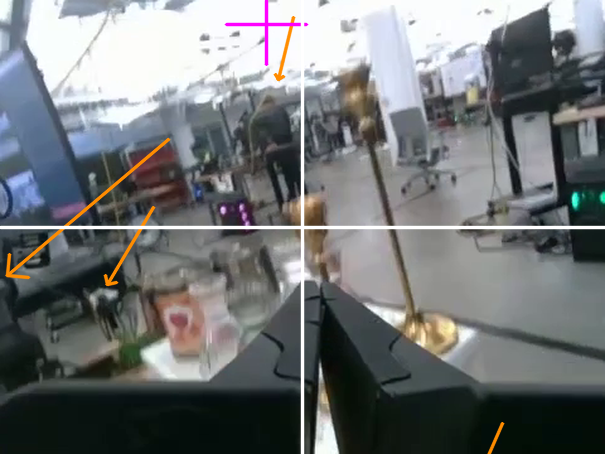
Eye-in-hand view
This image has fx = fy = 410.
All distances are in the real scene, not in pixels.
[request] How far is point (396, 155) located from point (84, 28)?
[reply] 4.43 m
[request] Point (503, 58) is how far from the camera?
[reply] Roughly 3.21 m.
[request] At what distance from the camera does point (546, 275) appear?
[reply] It's 2.55 m away.
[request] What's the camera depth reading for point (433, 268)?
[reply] The camera is 3.13 m from point (433, 268).
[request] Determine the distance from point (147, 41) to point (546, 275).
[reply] I'd say 4.82 m.
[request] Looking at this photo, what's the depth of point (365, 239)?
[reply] It's about 4.38 m away.
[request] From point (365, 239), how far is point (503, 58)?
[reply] Around 2.04 m.
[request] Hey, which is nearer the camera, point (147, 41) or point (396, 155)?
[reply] I'd say point (147, 41).
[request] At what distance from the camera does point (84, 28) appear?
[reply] Approximately 4.14 m.
